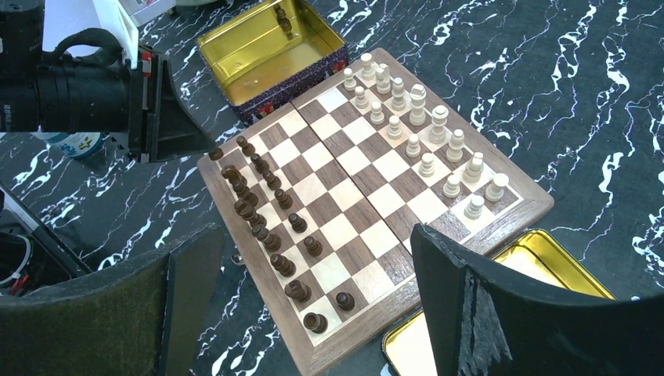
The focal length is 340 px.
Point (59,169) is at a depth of 510 mm.
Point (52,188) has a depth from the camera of 495 mm.
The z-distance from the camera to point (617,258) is 309 mm.
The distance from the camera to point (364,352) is 317 mm.
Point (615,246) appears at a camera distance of 313 mm.
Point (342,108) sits 418 mm from the camera.
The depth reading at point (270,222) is 369 mm.
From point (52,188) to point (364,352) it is 503 mm.
